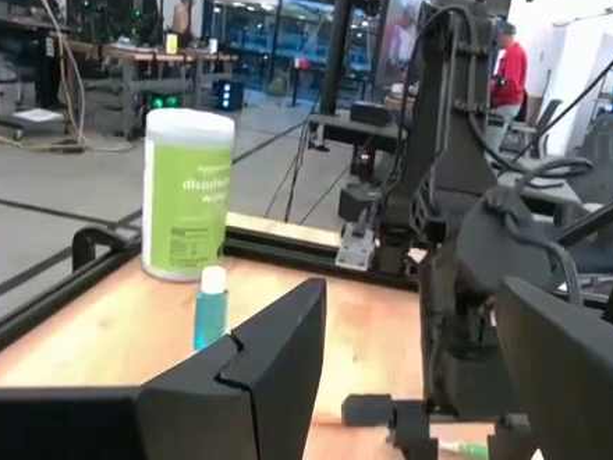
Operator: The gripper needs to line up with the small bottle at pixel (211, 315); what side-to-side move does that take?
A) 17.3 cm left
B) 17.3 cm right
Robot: A
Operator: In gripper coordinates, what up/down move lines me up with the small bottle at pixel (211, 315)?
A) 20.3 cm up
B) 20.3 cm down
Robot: B
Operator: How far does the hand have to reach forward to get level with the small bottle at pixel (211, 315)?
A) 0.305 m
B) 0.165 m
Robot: A
